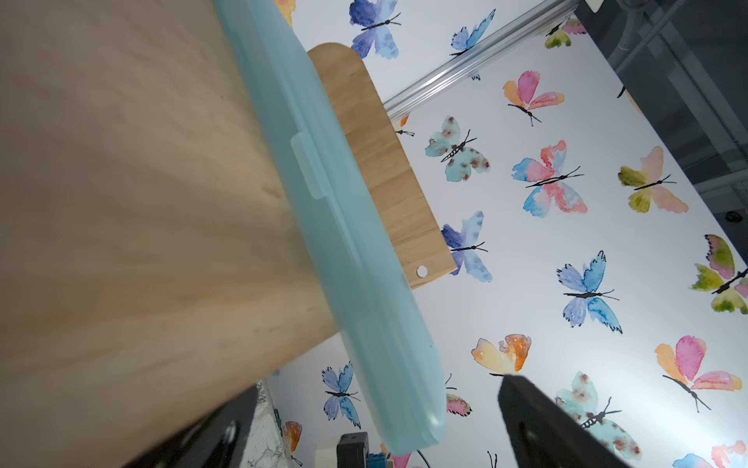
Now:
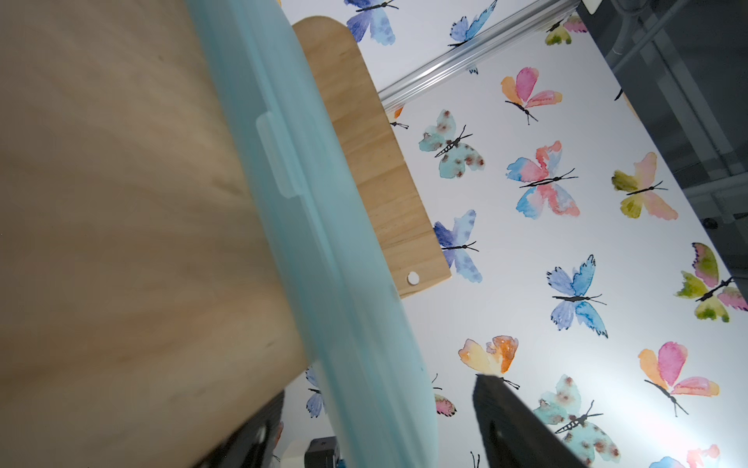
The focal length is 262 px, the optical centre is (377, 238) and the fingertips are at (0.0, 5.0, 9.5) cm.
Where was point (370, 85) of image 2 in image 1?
[377, 100]
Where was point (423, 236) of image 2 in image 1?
[430, 232]
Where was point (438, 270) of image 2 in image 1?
[443, 263]
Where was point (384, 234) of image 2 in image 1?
[394, 232]
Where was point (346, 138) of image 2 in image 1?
[358, 148]
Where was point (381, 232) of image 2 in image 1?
[392, 231]
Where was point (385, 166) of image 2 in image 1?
[393, 172]
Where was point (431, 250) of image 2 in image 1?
[437, 245]
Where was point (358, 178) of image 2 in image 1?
[370, 183]
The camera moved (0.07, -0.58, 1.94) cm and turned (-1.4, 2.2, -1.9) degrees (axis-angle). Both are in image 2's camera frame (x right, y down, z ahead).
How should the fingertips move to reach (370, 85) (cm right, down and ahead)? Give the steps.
Match in image 1: (377, 100)
Lens distortion: small
Without the rotation = (377, 100) rotated by (1.4, -2.2, 1.9) degrees = (372, 92)
Shift in y = 92 - 85 = 7 px, too small to triangulate
Depth: about 18.8 cm
Right of the camera: about -0.5 cm
Down from the camera: about -10.3 cm
From the fingertips = (right, down, depth) - fingertips = (-0.5, -10.3, 18.8) - (0.0, 5.0, 9.5) = (-0.5, -15.3, 9.3) cm
Between the fingers? no
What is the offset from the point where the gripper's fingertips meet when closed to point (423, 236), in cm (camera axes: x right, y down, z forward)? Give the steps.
Match in image 1: (430, 232)
Lens distortion: small
Without the rotation = (430, 232) rotated by (1.4, -2.2, 1.9) degrees = (420, 227)
Shift in y = 227 - 236 = -9 px, too small to triangulate
Depth: about 16.8 cm
Right of the camera = (x - centre x) * depth / focal length = (423 - 377) * 16.8 / 262 = 2.9 cm
Down from the camera = (y - centre y) * depth / focal length = (236 - 238) * 16.8 / 262 = -0.1 cm
From the fingertips = (right, down, depth) - fingertips = (2.9, -0.1, 16.8) - (0.0, 5.0, 9.5) = (2.9, -5.1, 7.3) cm
Between the fingers? no
